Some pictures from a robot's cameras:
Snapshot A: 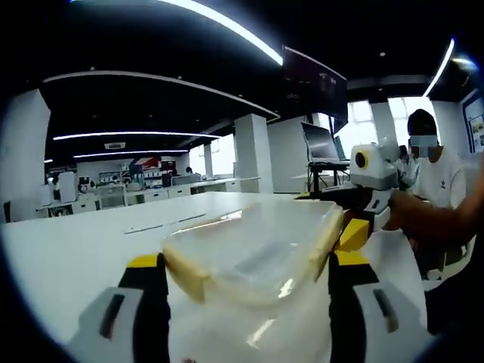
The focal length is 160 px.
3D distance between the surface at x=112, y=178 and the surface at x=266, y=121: 5.78m.
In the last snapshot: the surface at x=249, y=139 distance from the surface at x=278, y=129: 1.31m.
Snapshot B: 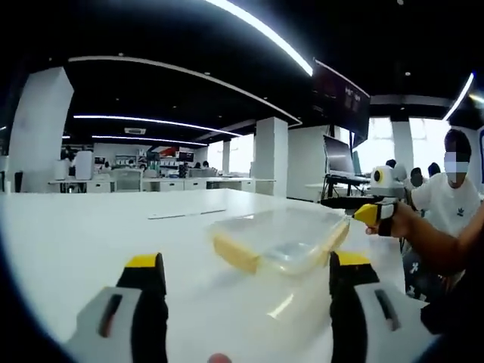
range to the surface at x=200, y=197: 0.85m.
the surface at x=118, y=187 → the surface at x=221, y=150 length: 4.43m.
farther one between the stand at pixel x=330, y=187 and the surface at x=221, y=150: The surface at x=221, y=150.
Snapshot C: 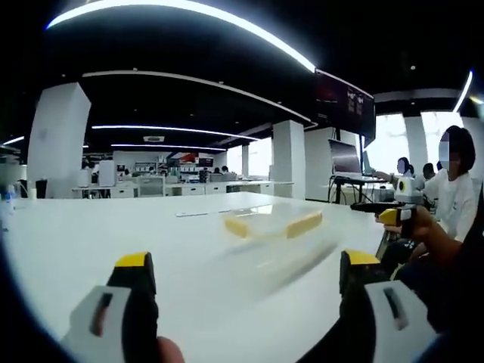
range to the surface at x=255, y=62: 2.17m.
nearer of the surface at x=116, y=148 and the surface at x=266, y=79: The surface at x=266, y=79.
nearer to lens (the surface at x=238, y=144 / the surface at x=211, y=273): The surface at x=211, y=273.
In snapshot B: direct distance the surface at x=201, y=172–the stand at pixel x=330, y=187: 3.62m.
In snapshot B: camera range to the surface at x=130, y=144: 5.22m.
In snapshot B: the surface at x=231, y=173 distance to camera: 5.89m.
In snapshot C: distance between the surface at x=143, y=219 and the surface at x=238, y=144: 5.73m.
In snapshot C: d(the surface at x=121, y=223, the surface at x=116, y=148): 6.66m.
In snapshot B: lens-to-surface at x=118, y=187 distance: 1.66m.
